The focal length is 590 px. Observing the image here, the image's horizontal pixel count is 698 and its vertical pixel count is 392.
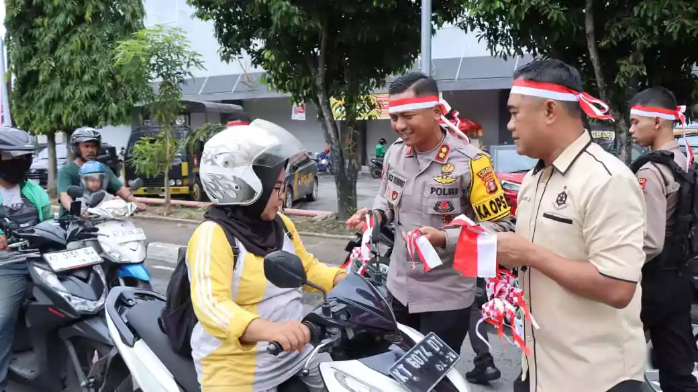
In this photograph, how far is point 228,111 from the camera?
711 inches

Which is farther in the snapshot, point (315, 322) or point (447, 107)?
point (447, 107)

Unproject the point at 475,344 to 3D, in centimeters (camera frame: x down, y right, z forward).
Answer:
(105, 90, 421)

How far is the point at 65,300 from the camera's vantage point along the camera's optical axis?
3.37 meters

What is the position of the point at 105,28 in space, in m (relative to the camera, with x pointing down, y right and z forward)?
(-3.63, -5.29, 12.89)

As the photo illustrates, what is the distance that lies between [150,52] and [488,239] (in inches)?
379

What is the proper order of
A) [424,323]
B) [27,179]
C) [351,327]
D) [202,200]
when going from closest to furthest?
[351,327] < [424,323] < [27,179] < [202,200]

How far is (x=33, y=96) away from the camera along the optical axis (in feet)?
44.9

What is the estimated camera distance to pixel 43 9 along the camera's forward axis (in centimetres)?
1306

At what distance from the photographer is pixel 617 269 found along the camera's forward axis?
1629mm

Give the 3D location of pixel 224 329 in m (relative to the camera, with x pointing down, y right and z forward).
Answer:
(0.42, -0.40, 1.89)

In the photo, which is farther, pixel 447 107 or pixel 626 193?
pixel 447 107

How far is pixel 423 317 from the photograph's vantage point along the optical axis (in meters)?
2.93

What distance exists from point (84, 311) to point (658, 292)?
3064 millimetres

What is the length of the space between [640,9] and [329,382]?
5619 millimetres

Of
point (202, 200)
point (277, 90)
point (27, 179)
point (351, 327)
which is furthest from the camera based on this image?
point (202, 200)

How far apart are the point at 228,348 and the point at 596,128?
47.3ft

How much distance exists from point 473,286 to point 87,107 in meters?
11.8

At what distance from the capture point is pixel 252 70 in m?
23.2

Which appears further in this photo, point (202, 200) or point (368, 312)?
point (202, 200)

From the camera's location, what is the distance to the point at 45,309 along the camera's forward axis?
3498 millimetres

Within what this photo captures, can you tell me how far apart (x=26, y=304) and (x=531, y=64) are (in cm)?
332

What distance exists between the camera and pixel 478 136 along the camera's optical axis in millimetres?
18844
